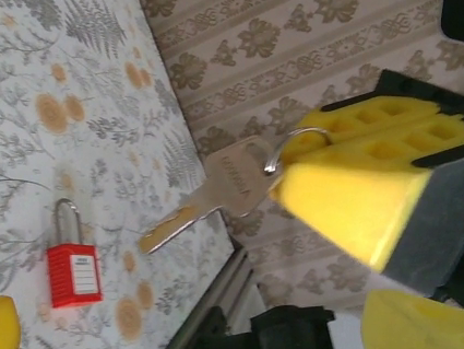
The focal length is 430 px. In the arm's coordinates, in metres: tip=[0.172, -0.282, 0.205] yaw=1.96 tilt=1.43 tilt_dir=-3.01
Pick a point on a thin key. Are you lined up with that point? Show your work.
Thin key: at (236, 185)
Spot straight below the gripper: left of the picture
Error right in the picture ≈ 0.017 m
Error up in the picture ≈ 0.049 m
Picture right, in the arm's axes = (cos(yaw), sin(yaw)) = (cos(1.96), sin(1.96)) = (-0.379, 0.925)
Picture up, in the arm's axes = (-sin(yaw), cos(yaw)) = (-0.925, -0.379)
Move = error right × picture right + error up × picture up = 0.017 × (-0.379, 0.925) + 0.049 × (-0.925, -0.379) = (-0.052, -0.003) m
Target = tip + move = (0.172, -0.282) + (-0.052, -0.003) = (0.120, -0.285) m
Length of the move = √((-0.052)² + (-0.003)²) = 0.052 m
Lined up (within 0.02 m)? 0.052 ≥ 0.02, so no
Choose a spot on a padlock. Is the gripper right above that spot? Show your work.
Padlock: at (73, 264)
Spot straight below the gripper: left of the picture
Error right in the picture ≈ 0.120 m
Error up in the picture ≈ 0.139 m
Picture right, in the arm's axes = (cos(yaw), sin(yaw)) = (cos(1.96), sin(1.96)) = (-0.379, 0.925)
Picture up, in the arm's axes = (-sin(yaw), cos(yaw)) = (-0.925, -0.379)
Move = error right × picture right + error up × picture up = 0.120 × (-0.379, 0.925) + 0.139 × (-0.925, -0.379) = (-0.174, 0.058) m
Target = tip + move = (0.172, -0.282) + (-0.174, 0.058) = (-0.002, -0.224) m
Length of the move = √((-0.174)² + 0.058²) = 0.183 m
Lined up (within 0.02 m)? 0.183 ≥ 0.02, so no
